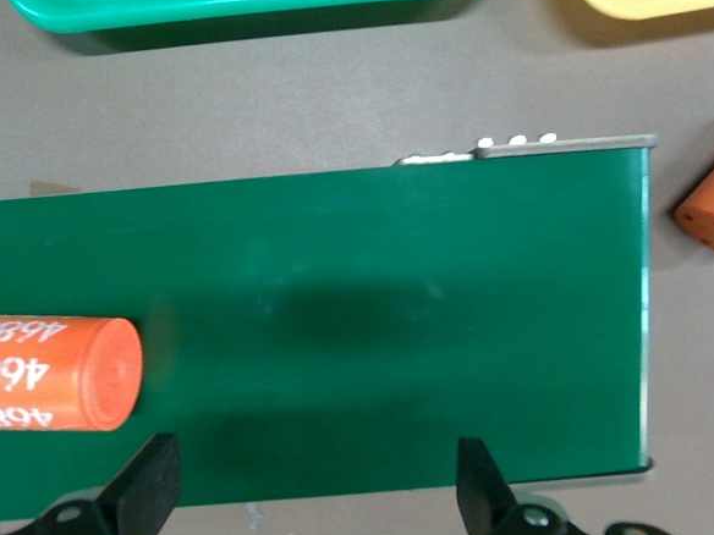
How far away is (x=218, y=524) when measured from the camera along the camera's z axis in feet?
0.97

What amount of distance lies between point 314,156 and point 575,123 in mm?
149

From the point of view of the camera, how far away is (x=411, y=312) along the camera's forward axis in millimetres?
209

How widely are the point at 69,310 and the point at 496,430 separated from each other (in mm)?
201

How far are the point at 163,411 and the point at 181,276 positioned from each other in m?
0.06

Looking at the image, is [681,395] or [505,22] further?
[681,395]

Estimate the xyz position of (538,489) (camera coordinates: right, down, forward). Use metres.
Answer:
(0.086, 0.105, 0.221)

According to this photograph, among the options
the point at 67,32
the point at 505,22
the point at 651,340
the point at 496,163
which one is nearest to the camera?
the point at 496,163

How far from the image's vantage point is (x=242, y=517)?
11.62 inches

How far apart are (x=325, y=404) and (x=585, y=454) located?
0.408 feet

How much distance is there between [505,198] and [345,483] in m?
0.15

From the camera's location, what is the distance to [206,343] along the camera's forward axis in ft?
0.69

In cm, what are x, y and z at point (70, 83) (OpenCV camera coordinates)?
(-16.1, -10.3, 26.4)

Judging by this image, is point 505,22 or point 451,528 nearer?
point 505,22

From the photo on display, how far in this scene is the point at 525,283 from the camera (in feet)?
0.69

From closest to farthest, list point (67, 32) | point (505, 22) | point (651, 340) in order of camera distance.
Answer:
point (67, 32) → point (505, 22) → point (651, 340)

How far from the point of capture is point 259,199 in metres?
0.20

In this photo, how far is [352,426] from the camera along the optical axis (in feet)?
0.70

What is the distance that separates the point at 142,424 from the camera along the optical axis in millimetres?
214

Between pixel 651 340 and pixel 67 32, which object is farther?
pixel 651 340

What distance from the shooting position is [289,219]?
0.20 metres

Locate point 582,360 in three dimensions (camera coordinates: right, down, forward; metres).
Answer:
(0.103, 0.043, 0.215)

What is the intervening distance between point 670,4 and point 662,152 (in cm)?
7.6
